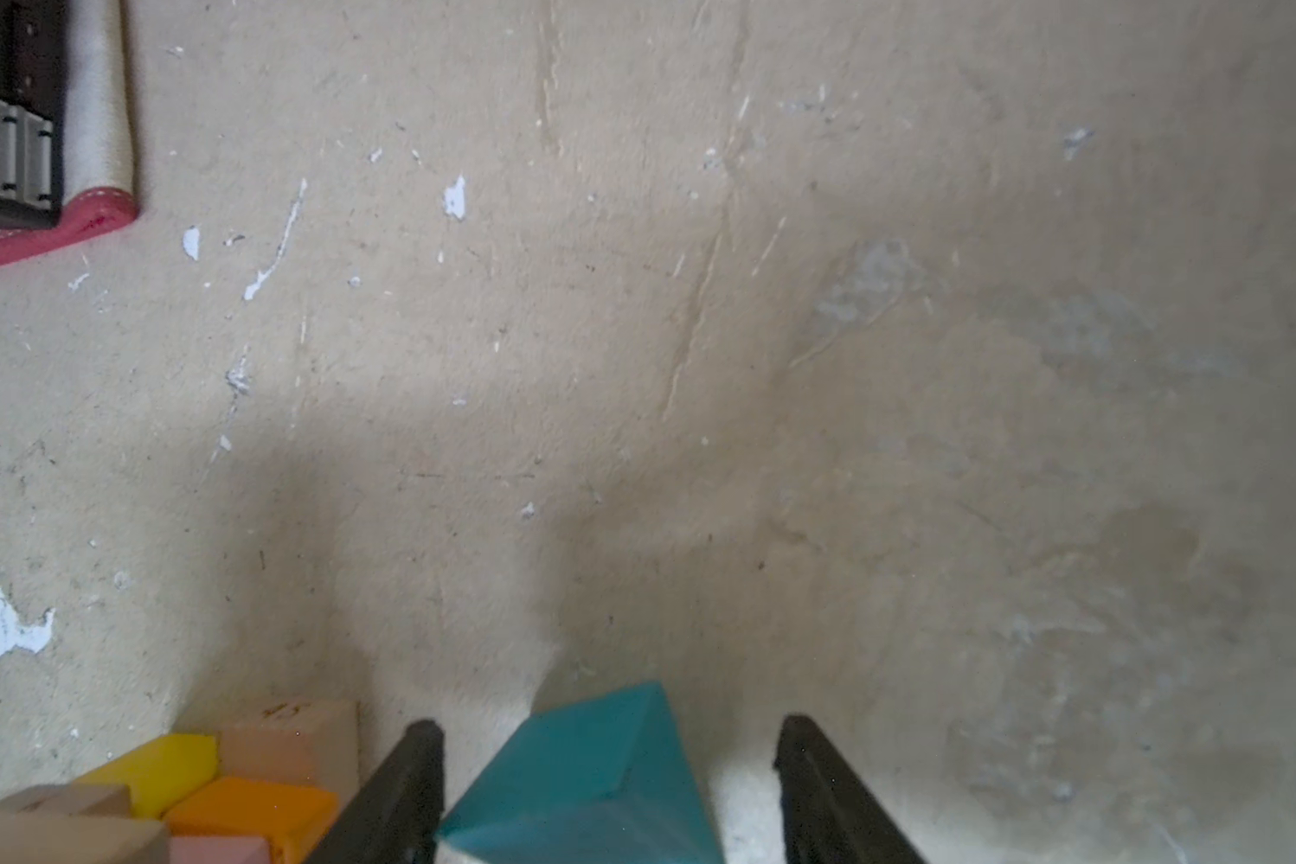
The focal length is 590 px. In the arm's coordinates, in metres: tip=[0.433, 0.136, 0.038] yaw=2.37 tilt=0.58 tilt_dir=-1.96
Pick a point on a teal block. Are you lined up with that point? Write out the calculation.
Teal block: pixel (580, 812)
Where the gripper would land: (598, 756)
Offset right in the image ~ 0.001 m
Offset up in the image ~ -0.001 m
Image right, in the arm's axes = (cos(yaw), sin(yaw)) = (cos(2.37), sin(2.37)) = (-0.717, 0.697)
Image up, in the arm's axes = (-sin(yaw), cos(yaw)) = (-0.697, -0.717)
Move = offset right * image right + offset up * image up = 0.001 * (-0.717, 0.697) + (-0.001) * (-0.697, -0.717) = (0.000, 0.001) m
Goal = tip + move = (0.433, 0.136) + (0.000, 0.001) = (0.433, 0.137) m
Distance to move = sqrt(0.000**2 + 0.001**2) = 0.001 m
Lined up (within 0.02 m)? 0.001 < 0.02, so yes
